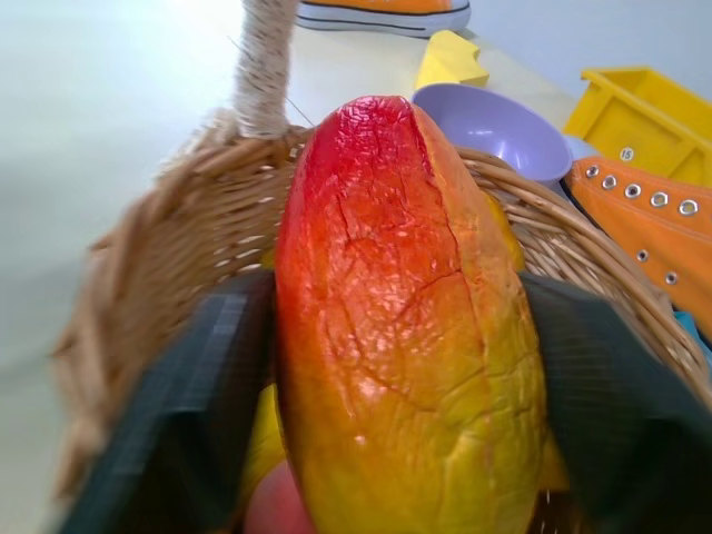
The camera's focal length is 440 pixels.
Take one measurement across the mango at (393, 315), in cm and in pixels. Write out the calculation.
Real size: about 4.5 cm
Endpoints: (278, 315), (530, 315)
Size in pixels = 530 - 278 = 252 px
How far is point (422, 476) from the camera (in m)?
0.06
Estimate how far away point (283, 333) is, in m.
0.08
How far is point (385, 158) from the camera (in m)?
0.09
